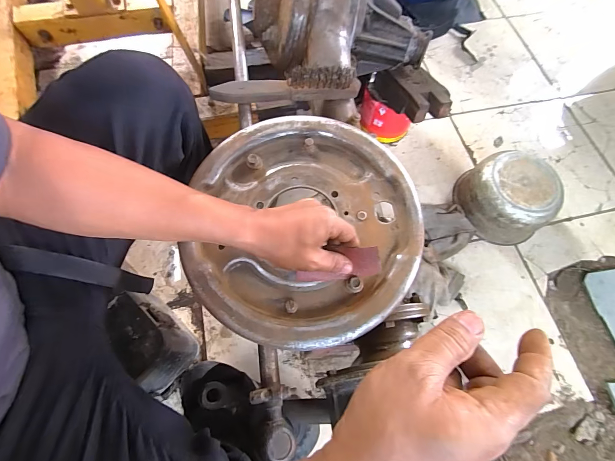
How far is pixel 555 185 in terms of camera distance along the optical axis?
0.693m

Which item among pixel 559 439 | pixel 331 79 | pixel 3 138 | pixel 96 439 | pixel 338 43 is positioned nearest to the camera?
pixel 3 138

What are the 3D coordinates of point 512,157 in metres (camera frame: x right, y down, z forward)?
(0.487, -0.172, 0.724)

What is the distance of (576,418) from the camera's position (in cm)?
62.0

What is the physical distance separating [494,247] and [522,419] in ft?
2.320

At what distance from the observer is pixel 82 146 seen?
27.0cm

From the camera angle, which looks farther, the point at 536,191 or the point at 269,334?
the point at 536,191

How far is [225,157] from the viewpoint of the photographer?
0.406m

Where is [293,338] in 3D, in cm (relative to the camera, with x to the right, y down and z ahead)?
(-1.5, 12.0, 34.0)

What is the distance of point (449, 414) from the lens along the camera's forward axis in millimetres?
156

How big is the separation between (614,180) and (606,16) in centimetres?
67.7

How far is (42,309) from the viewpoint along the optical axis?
0.311 metres

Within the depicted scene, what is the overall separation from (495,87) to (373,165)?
2.699ft

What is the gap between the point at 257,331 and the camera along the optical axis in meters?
0.343

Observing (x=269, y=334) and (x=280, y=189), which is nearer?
(x=269, y=334)

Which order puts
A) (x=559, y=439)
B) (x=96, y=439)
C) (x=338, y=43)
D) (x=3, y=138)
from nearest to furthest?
(x=3, y=138), (x=96, y=439), (x=338, y=43), (x=559, y=439)

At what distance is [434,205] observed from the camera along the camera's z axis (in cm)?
81.2

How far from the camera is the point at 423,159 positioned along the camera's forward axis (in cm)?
86.8

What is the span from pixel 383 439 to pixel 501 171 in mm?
733

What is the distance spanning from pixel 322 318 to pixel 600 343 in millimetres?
724

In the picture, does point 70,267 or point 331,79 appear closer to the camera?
point 70,267

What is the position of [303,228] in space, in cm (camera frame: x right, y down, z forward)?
(-0.5, -0.2, 30.7)

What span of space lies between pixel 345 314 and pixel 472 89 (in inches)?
37.28
